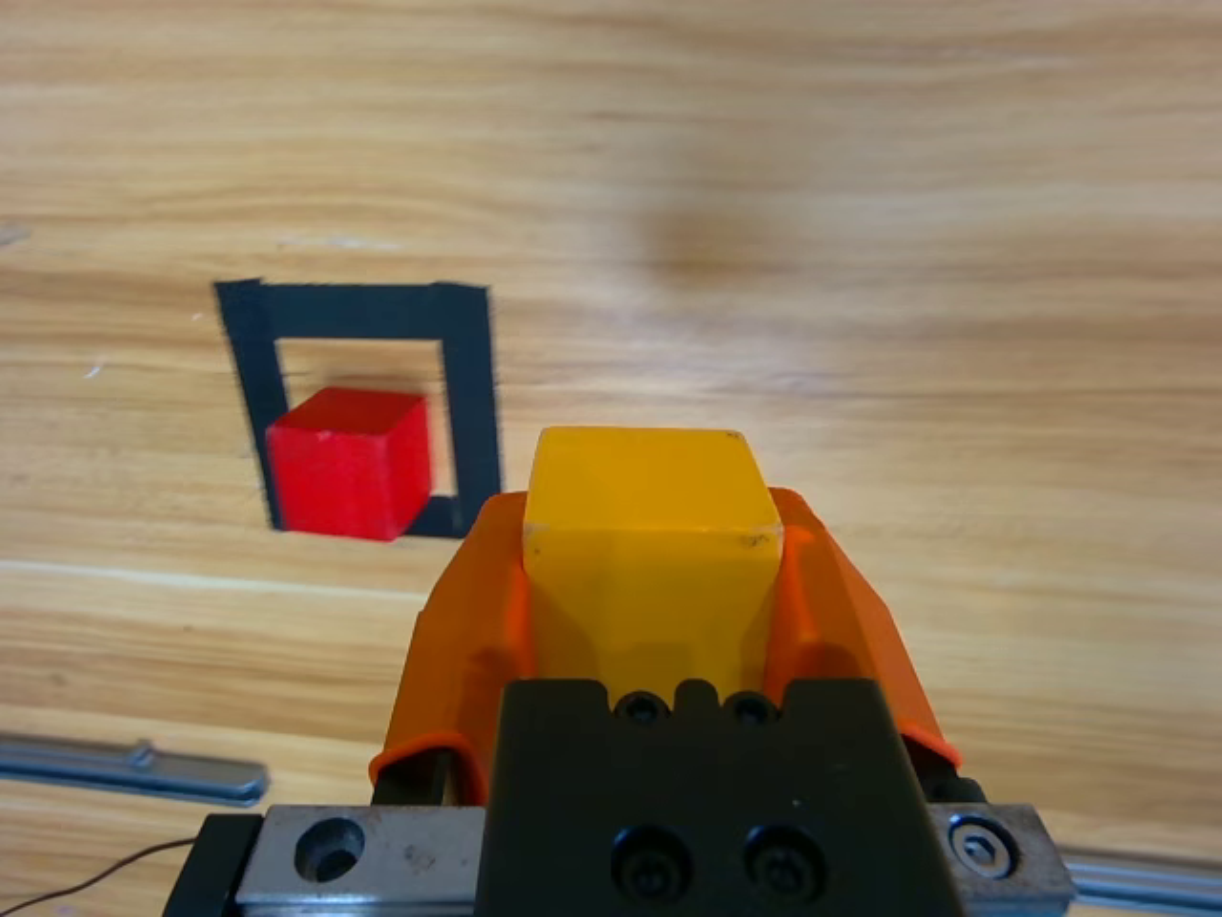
**Relative to the camera, what is the 3D location of the tape square? Give three values in millimeters along the axes x forward, y left, z up.**
[266, 50, 40]

